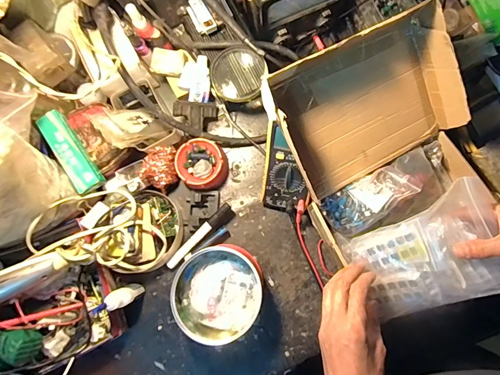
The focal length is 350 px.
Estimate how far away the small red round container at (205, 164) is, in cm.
60.8
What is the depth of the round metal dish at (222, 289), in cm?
54.5
